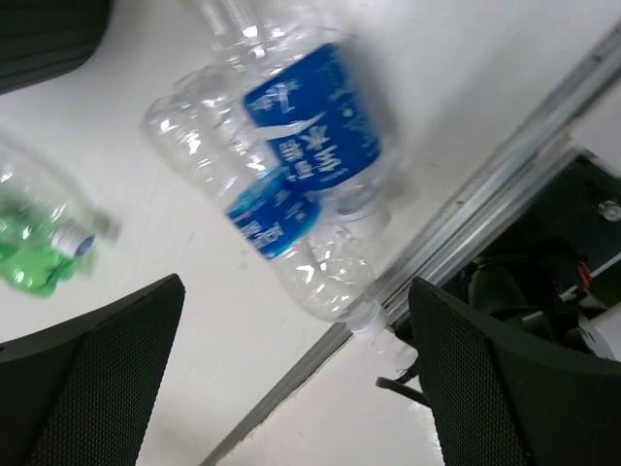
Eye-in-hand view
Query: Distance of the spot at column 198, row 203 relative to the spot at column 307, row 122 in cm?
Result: 15.9 cm
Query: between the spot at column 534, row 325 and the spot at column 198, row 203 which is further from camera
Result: the spot at column 198, row 203
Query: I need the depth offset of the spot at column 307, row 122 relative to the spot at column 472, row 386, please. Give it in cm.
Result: 11.1 cm
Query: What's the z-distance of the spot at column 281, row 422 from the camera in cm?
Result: 46.6 cm
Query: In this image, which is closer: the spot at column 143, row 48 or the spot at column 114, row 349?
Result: the spot at column 114, row 349
